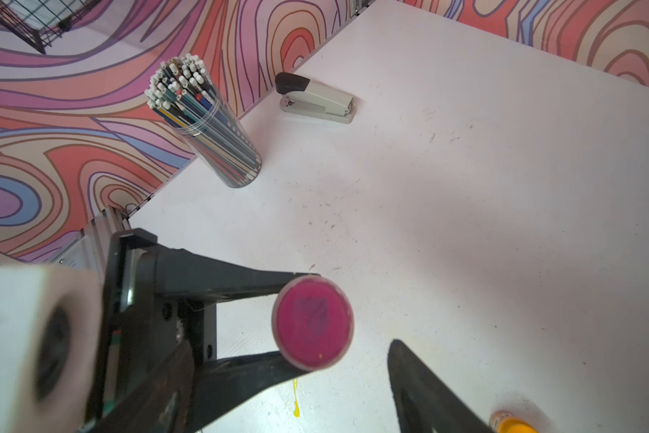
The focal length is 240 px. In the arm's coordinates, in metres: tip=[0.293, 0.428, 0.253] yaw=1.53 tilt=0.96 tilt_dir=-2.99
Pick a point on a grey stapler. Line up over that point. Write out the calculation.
Grey stapler: at (311, 99)
Where the gripper would land: (293, 354)
Gap right in the image ≈ -0.020 m (as if seen from straight overhead; perspective puts the point's pixel right of the landing spot)
Gap up in the image ≈ 0.366 m
Image right, in the arm's axes = (cos(yaw), sin(yaw)) = (cos(1.53), sin(1.53)) = (0.041, 0.999)
Image up, in the arm's axes = (-sin(yaw), cos(yaw)) = (-0.999, 0.041)
Move = gap right × image right + gap up × image up = -0.020 × (0.041, 0.999) + 0.366 × (-0.999, 0.041) = (-0.366, -0.005) m
Goal = tip + move = (0.293, 0.428) + (-0.366, -0.005) = (-0.073, 0.423) m
Distance to move = √((-0.366)² + (-0.005)²) = 0.366 m
Lined up to begin with (within 0.02 m)? 0.366 ≥ 0.02, so no
